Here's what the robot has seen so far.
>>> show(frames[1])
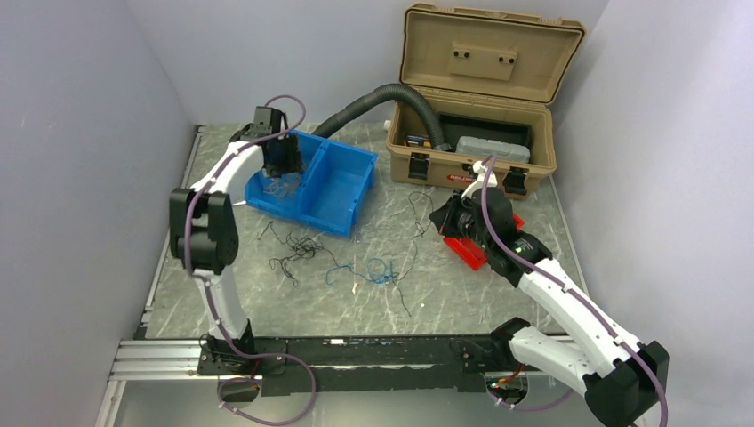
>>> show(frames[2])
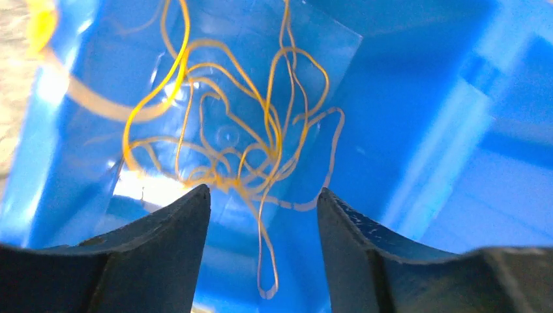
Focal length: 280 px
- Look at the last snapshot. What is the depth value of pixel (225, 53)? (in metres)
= 0.196
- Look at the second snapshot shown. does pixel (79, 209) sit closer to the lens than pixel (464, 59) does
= Nope.
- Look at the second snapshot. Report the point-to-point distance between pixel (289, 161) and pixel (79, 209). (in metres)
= 0.142
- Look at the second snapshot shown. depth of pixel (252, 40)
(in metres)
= 0.196
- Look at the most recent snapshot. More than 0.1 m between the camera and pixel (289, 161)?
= Yep.
